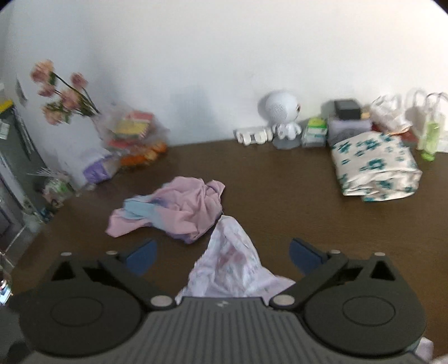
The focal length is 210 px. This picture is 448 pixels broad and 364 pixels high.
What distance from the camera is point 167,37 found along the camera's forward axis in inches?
19.33

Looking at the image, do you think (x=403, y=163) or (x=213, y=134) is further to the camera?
(x=213, y=134)

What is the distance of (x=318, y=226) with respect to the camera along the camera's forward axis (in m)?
0.292

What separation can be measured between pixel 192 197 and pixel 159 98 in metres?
0.468

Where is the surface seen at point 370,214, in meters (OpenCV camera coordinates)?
(0.226, 0.036, 0.270)

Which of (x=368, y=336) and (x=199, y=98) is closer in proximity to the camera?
(x=368, y=336)

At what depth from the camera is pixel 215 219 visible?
36.0 cm

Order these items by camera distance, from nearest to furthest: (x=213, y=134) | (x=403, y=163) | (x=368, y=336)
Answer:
(x=368, y=336) → (x=403, y=163) → (x=213, y=134)

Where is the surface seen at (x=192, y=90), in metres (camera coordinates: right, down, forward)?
(-0.102, -0.311, 0.595)

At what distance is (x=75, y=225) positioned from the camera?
54.4cm

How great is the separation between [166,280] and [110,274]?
260 mm

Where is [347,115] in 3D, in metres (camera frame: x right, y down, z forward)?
(0.273, -0.168, 0.390)

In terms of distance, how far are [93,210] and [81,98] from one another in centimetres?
43.2

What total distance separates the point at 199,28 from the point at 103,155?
594 mm

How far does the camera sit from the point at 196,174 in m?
0.528

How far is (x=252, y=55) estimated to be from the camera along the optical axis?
44.8 cm

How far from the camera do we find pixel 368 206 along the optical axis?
0.281 metres

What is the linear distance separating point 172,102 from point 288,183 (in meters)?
0.490

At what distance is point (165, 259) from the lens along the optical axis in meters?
0.335

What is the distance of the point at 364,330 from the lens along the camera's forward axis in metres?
0.037

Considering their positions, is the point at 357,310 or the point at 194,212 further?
the point at 194,212

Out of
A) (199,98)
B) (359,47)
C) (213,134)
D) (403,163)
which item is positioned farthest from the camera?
(213,134)

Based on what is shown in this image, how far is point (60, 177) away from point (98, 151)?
1.508 meters
